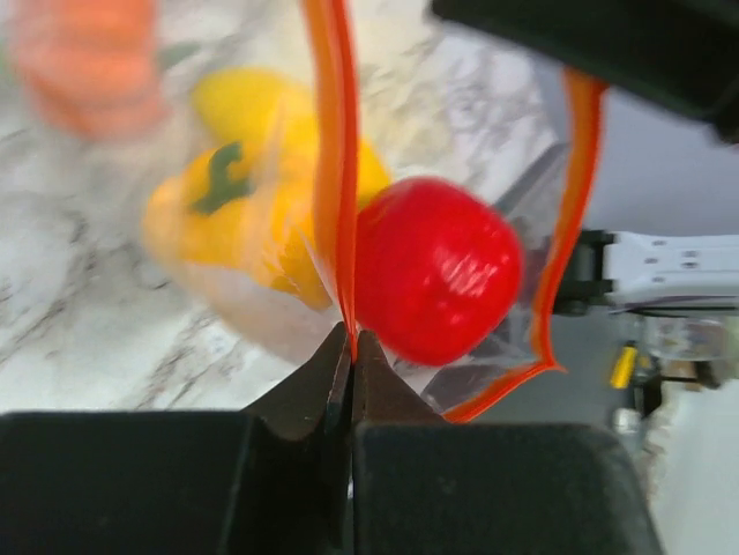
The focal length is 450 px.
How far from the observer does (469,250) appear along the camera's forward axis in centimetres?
17.0

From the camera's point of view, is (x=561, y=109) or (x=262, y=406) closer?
(x=262, y=406)

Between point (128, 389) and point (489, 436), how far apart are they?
0.316 meters

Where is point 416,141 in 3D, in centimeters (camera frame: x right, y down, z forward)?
(4.7, -15.1, 48.4)

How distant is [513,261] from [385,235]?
53 millimetres

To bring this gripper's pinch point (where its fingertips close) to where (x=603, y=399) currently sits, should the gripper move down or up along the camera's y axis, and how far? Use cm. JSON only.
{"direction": "down", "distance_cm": 17.7}

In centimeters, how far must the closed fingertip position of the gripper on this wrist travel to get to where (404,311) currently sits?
2.9

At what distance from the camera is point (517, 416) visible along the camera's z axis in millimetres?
587

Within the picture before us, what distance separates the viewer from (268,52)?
37.0 cm

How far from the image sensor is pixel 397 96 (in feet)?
1.533

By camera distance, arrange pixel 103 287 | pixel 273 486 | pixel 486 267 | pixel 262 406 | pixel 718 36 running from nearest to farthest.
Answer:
pixel 273 486 < pixel 262 406 < pixel 718 36 < pixel 486 267 < pixel 103 287

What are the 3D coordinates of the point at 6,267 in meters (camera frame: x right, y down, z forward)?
(-0.209, -0.009, 0.255)

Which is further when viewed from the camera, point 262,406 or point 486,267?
point 486,267

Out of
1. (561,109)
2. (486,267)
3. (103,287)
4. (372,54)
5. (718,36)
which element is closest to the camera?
(718,36)

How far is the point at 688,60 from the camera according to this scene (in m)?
0.115

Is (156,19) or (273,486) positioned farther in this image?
(156,19)

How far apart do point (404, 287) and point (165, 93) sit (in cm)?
25.5

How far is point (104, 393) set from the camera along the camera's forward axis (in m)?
0.285

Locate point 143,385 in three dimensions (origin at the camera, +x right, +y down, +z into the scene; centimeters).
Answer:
(-15.3, 6.9, 30.0)

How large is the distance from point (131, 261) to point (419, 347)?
22.0cm

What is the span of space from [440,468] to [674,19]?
132 mm

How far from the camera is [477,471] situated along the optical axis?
0.104 ft

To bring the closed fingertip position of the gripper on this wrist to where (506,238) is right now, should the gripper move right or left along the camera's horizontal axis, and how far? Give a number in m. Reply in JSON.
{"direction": "right", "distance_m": 0.059}

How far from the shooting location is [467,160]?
1.777 feet

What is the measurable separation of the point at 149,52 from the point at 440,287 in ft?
0.917

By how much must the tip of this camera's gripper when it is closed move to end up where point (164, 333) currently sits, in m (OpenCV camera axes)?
(-0.137, 0.016, 0.161)

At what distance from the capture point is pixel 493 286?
175 mm
